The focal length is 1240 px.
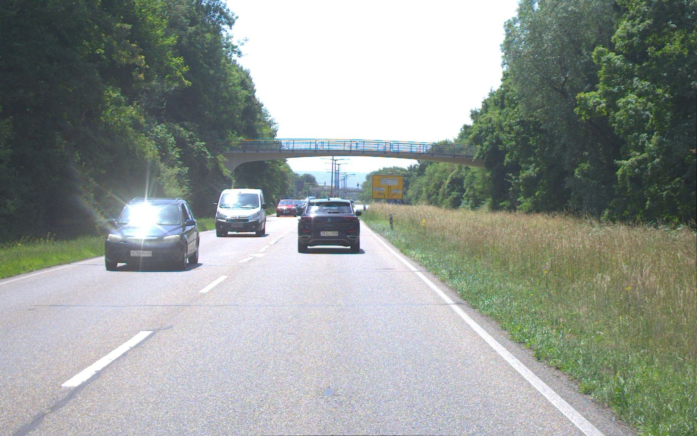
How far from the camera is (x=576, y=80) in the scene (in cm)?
6449

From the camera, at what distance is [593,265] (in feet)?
63.6

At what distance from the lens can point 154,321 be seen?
50.5ft

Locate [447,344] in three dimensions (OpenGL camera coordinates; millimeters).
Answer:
(1083, -1384, -13255)

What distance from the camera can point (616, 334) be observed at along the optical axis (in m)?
14.8

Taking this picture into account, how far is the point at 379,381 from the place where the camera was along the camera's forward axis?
1040 centimetres

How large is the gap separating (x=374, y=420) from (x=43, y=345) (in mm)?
5448

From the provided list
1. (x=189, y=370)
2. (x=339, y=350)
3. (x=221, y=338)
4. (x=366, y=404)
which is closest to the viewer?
(x=366, y=404)

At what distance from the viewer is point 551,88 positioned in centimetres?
6588

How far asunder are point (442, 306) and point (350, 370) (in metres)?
6.75

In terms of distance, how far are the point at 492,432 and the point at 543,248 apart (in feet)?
48.2

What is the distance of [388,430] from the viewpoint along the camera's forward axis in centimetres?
830

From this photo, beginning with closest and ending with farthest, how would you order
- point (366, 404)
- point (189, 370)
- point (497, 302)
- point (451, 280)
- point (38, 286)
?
point (366, 404) < point (189, 370) < point (497, 302) < point (38, 286) < point (451, 280)

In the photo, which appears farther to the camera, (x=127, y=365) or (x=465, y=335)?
(x=465, y=335)

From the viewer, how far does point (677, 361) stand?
39.8ft

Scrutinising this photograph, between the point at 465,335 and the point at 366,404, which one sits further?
the point at 465,335

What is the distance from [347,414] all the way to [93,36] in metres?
38.3

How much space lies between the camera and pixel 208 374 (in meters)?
10.9

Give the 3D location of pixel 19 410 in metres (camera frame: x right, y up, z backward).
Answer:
(-2.33, -1.39, -8.85)

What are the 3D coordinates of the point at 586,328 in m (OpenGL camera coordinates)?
(2.91, -1.38, -15.04)

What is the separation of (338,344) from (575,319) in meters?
4.30

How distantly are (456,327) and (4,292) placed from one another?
26.6ft

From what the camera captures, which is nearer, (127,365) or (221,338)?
(127,365)
